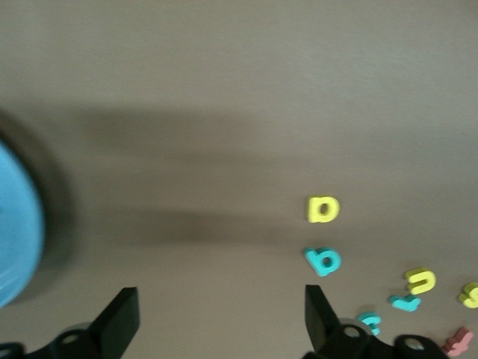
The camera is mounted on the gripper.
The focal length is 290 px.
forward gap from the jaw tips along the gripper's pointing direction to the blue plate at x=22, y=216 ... 8.1 centimeters
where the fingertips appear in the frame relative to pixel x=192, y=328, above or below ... above
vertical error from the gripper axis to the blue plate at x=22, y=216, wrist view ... 2.7 centimeters up
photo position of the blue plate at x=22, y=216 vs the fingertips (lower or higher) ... higher
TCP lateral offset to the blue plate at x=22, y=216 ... 17.5 centimeters to the left
